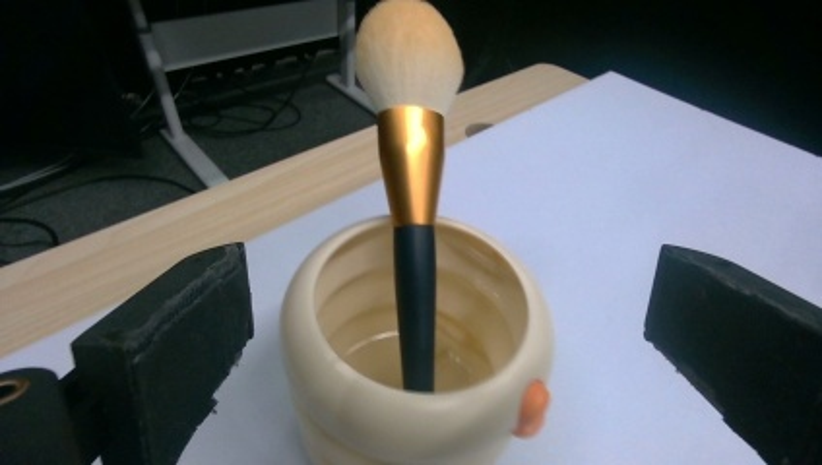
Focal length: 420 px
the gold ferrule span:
5 cm
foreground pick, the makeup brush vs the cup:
the cup
